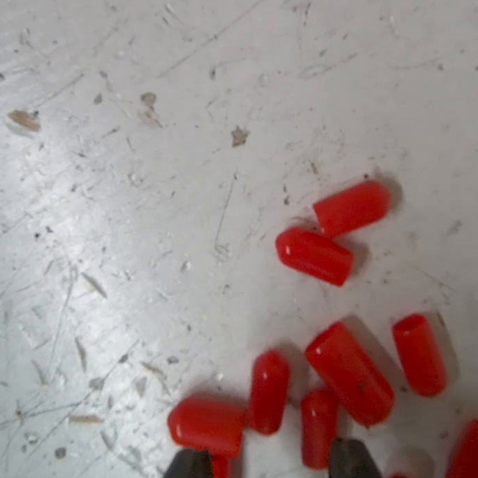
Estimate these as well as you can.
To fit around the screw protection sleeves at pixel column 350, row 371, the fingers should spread 1.2cm.
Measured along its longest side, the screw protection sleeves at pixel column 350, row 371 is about 2.5cm.
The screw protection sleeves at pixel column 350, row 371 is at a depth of 11.1cm.
